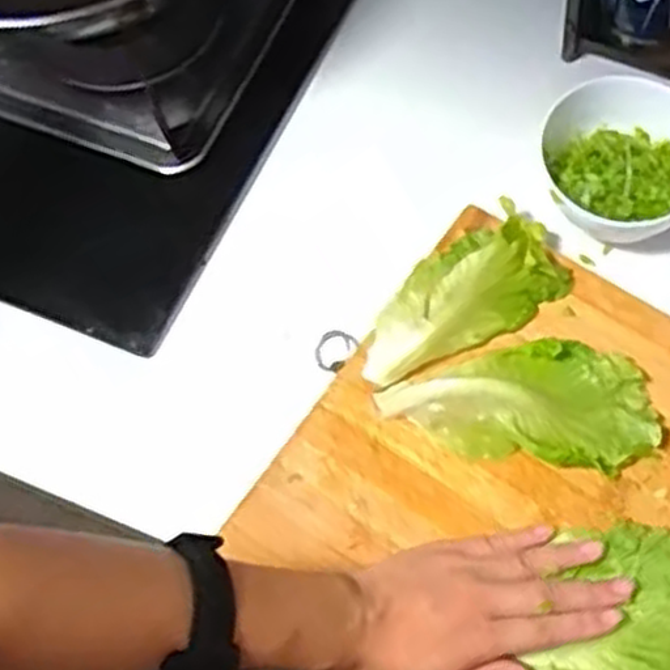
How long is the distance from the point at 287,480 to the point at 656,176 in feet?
1.029

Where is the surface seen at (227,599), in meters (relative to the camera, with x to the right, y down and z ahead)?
(-0.048, 0.121, 0.445)

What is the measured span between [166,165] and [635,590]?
1.422 ft

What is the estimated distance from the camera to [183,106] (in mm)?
717

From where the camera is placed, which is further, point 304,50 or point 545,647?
point 304,50

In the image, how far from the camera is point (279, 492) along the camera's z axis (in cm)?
58.7

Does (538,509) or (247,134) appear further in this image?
(247,134)

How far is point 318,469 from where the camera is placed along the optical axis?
59.0 centimetres

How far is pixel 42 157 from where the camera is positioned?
73.9 cm

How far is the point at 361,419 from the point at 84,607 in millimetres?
251

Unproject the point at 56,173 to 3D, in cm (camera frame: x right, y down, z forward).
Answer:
(-19.8, -11.7, 73.2)

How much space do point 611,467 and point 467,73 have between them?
1.357ft

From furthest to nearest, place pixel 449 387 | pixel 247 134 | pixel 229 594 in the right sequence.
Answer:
1. pixel 247 134
2. pixel 449 387
3. pixel 229 594

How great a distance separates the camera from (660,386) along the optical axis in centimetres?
57.9

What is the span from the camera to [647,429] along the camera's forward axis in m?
0.556

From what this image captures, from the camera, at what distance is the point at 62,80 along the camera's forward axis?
0.730m

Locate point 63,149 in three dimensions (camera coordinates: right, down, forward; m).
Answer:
(-0.190, -0.132, 0.718)

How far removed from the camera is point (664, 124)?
646mm

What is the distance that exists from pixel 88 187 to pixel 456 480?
35.1cm

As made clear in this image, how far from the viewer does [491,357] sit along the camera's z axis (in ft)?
1.922

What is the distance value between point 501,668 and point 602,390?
0.179 metres

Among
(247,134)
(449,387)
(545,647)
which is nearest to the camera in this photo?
(545,647)

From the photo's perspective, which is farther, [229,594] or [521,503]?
[521,503]
